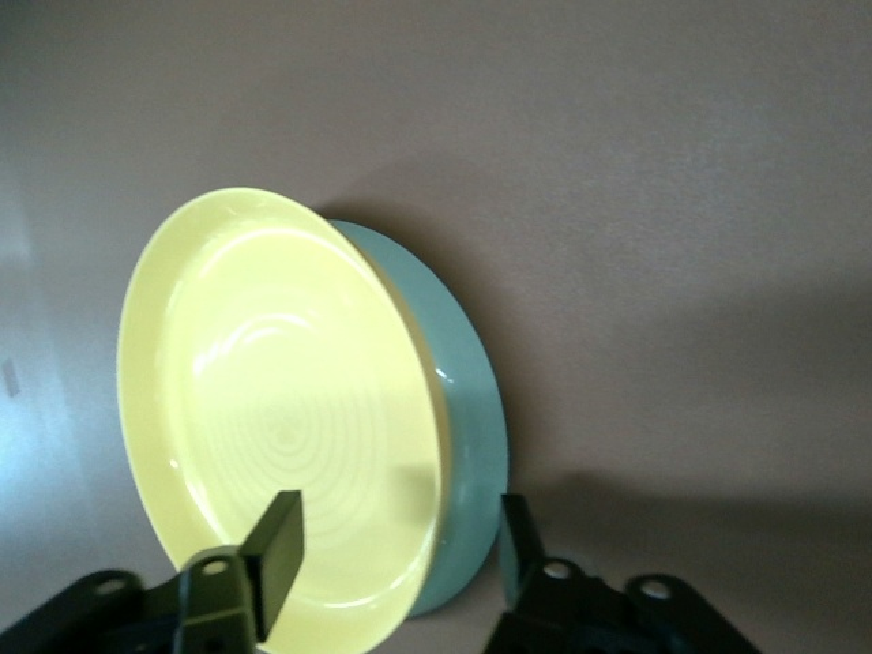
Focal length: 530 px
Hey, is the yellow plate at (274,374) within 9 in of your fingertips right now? yes
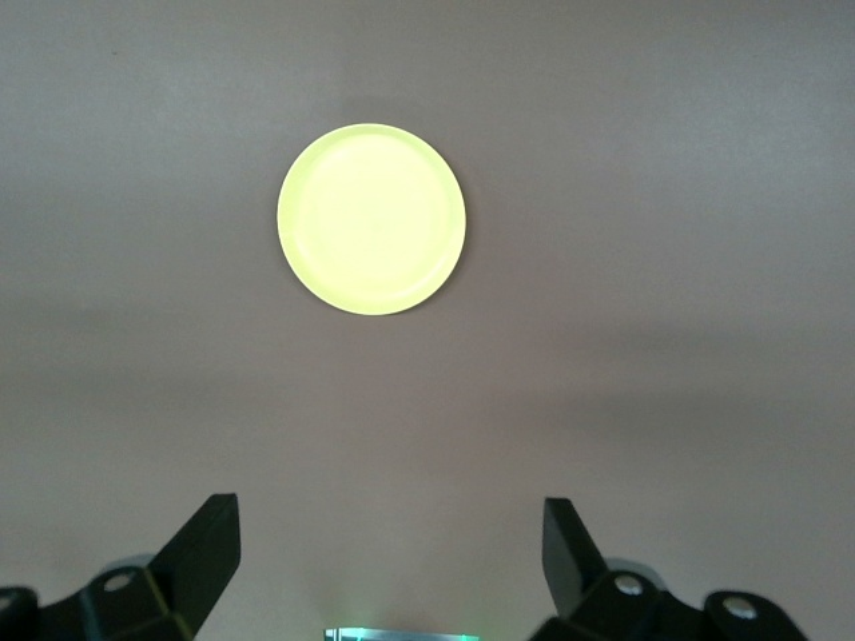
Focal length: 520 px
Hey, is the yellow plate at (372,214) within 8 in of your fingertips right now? no
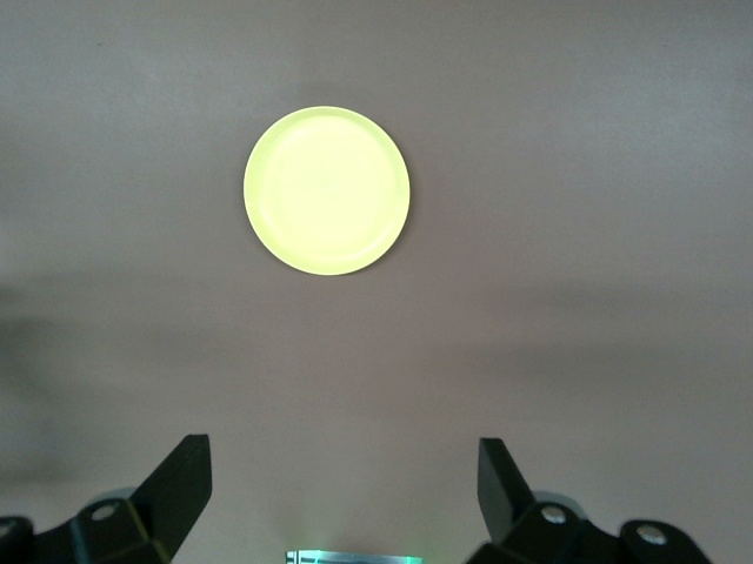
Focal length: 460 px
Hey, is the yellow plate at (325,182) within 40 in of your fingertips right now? yes
